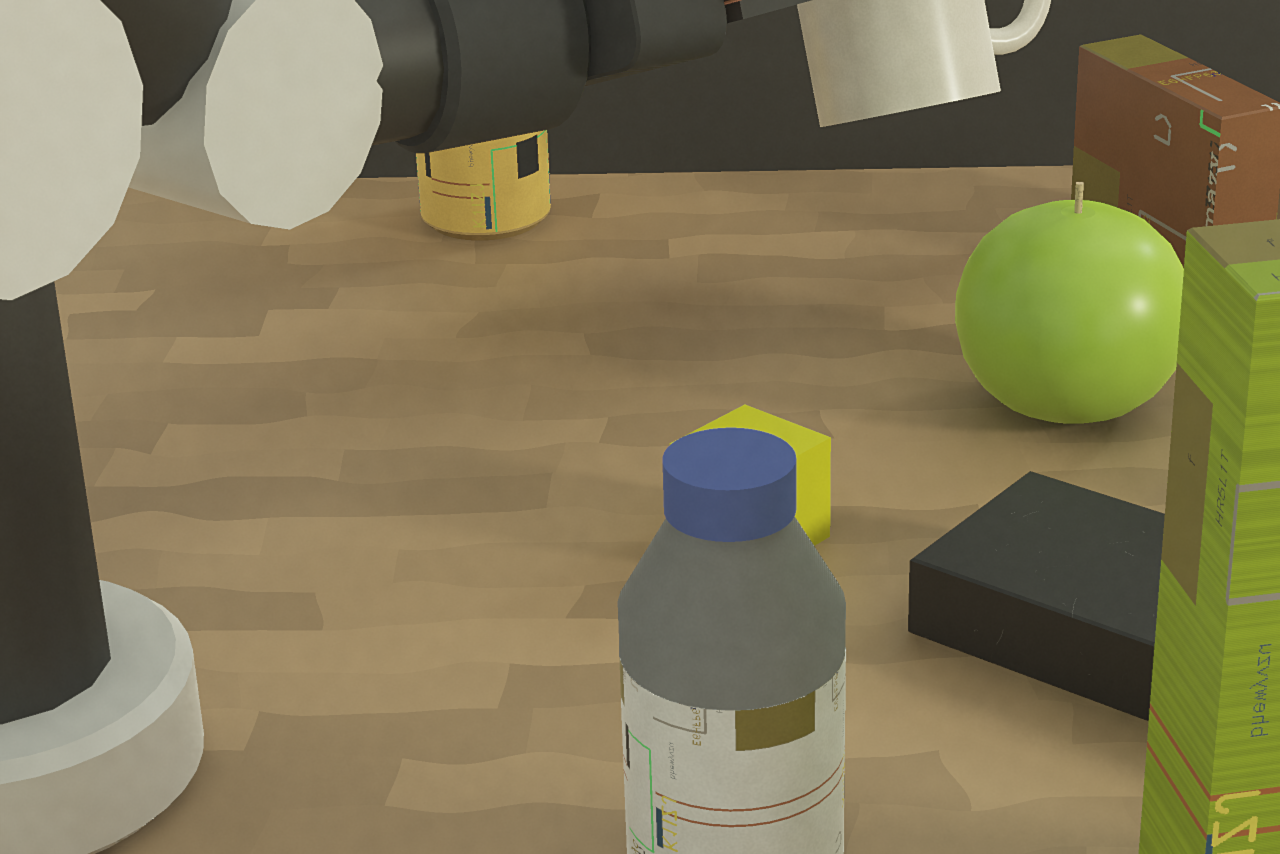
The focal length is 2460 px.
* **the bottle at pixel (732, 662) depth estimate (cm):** 54.4
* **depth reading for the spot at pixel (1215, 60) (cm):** 128.2
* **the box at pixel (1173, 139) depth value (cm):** 90.5
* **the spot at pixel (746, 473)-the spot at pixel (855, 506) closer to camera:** spot at pixel (746, 473)
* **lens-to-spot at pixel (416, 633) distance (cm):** 72.1
